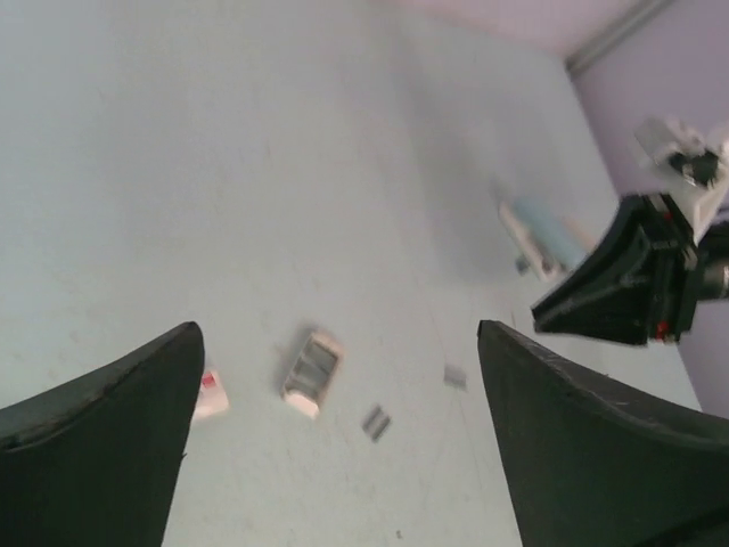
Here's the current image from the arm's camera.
- How long would a straight line from point column 245, row 29 to point column 604, row 33 be?
[A] 32.2 centimetres [B] 61.0 centimetres
- B
- What distance is point column 604, row 33 from the camera at?
[A] 79.9 centimetres [B] 53.2 centimetres
- A
- Is the camera more than 30 centimetres away from point column 245, row 29?
[A] No [B] Yes
- B
- Taking point column 14, row 310 as the reference, how far behind it is point column 92, row 152 in depth?
[A] 3.8 centimetres [B] 6.1 centimetres
- B
- What's the z-distance of point column 38, row 451 from the camera?
[A] 6.5 centimetres [B] 3.5 centimetres
- A
- What's the depth of point column 608, row 99 in this frame?
[A] 82.0 centimetres [B] 143.2 centimetres
- A
